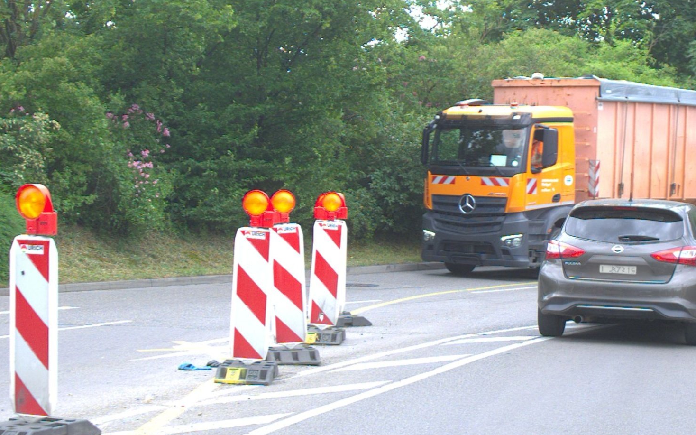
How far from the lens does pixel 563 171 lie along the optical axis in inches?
1182

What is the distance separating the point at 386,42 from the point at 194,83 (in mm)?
5258

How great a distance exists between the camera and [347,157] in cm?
3609

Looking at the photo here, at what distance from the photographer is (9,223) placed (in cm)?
2260

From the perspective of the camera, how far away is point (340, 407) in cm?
1107

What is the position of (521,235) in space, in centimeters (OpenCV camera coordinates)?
(318, 32, 2973)

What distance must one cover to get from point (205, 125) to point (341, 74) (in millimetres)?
3452

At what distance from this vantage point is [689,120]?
33.7 metres

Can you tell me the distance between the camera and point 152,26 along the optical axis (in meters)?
28.3

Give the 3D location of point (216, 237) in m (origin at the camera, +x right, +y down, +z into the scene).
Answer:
(-2.45, 0.38, 30.45)

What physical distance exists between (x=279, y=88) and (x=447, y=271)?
4.73m

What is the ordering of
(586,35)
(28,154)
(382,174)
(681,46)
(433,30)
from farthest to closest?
(681,46) > (586,35) > (433,30) > (382,174) > (28,154)

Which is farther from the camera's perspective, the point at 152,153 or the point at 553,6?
the point at 553,6

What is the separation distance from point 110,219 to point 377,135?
7.83 meters

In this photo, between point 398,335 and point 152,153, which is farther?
point 152,153

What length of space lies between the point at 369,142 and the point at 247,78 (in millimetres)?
5679

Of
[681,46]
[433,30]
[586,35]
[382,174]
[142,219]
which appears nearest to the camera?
[142,219]

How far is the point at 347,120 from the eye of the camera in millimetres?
34262

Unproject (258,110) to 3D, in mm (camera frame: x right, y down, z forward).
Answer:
(-1675, -2000, 30457)

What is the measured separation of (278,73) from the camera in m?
30.4

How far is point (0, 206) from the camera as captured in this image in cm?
2265

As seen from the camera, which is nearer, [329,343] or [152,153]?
[329,343]

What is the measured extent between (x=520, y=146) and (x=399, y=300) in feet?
31.8
